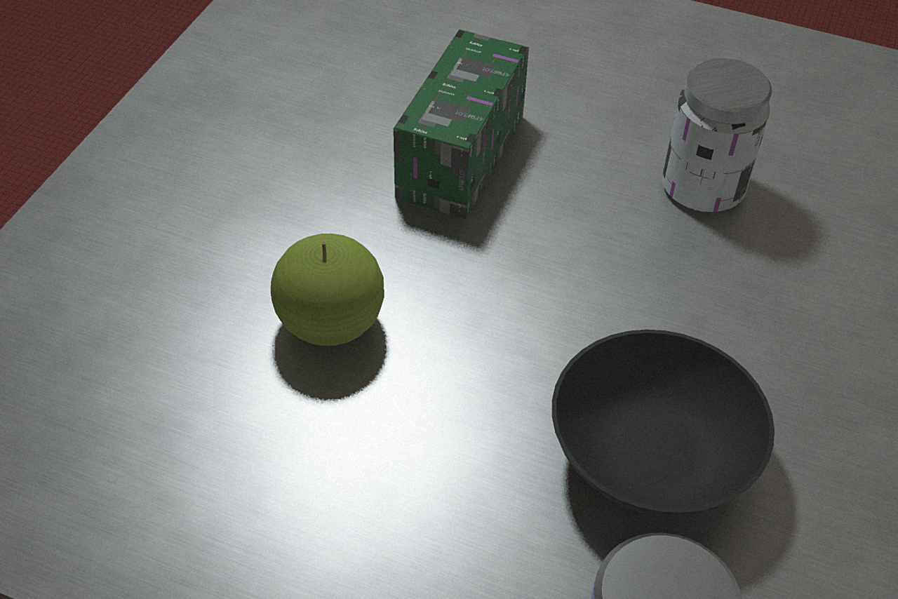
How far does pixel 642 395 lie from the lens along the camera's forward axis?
0.781 m

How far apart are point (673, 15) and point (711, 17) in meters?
0.035

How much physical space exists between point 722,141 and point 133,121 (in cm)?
48.2

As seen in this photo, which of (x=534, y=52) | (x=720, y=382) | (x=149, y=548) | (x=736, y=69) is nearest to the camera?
(x=149, y=548)

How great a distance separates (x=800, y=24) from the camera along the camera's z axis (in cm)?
215.1

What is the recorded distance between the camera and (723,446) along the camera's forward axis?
75.2cm

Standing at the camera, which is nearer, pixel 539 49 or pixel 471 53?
pixel 471 53

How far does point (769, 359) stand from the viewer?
2.665ft

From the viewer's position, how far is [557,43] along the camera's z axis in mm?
1047

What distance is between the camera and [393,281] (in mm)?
853

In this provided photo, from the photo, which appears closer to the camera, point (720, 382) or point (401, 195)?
point (720, 382)

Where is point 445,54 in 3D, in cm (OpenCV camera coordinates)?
(-0.3, -19.5, 91.4)

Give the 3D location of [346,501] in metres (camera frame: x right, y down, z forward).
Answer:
(-0.065, 0.128, 0.730)

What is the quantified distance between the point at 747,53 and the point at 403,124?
1.209ft

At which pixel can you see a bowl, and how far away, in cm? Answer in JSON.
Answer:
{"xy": [662, 422], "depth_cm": 77.0}

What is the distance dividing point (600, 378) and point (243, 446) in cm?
24.2

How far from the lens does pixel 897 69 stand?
1032mm

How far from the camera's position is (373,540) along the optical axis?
0.713 meters
